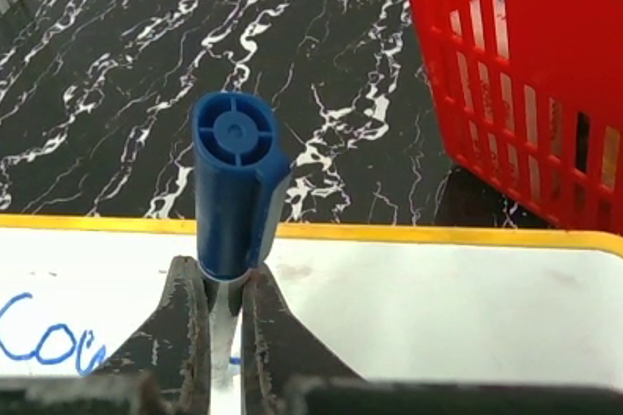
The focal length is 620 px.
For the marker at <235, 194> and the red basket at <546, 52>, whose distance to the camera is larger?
Probably the red basket.
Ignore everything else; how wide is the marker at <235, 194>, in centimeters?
That'd be about 1.4 centimeters.
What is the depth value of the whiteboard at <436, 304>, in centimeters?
About 20.4 centimeters from the camera.
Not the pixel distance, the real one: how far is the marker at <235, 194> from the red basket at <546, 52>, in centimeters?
The distance is about 23.8 centimeters.
